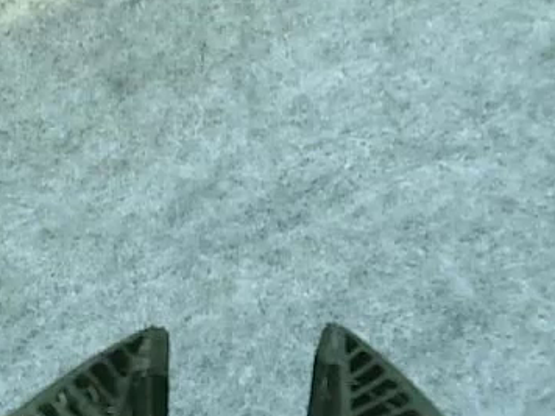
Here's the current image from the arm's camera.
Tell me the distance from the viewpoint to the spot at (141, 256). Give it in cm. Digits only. 18
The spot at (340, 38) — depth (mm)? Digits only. 198
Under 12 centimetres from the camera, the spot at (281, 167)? Nope
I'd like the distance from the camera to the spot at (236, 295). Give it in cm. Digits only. 18
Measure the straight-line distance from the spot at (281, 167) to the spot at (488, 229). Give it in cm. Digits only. 5
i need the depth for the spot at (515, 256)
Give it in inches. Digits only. 7
